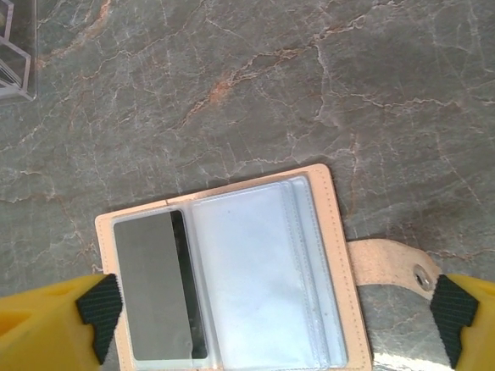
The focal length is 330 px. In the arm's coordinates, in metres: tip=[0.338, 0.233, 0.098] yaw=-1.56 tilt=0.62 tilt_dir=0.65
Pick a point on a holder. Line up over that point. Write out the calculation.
Holder: pixel (339, 244)
Where the gripper would land: (336, 240)
Error right in the image ≈ 0.002 m
Error up in the image ≈ -0.002 m
Image right, in the arm's axes = (cos(yaw), sin(yaw)) = (cos(-1.56), sin(-1.56)) = (0.011, -1.000)
Image up, in the arm's axes = (-sin(yaw), cos(yaw)) = (1.000, 0.011)
Move = error right * image right + error up * image up = 0.002 * (0.011, -1.000) + (-0.002) * (1.000, 0.011) = (-0.002, -0.002) m
New position = tip + move = (0.338, 0.233) + (-0.002, -0.002) = (0.336, 0.231) m
Length of the move = sqrt((-0.002)^2 + (-0.002)^2) = 0.003 m
Lined up before the move (within 0.02 m)? 0.003 < 0.02, so yes
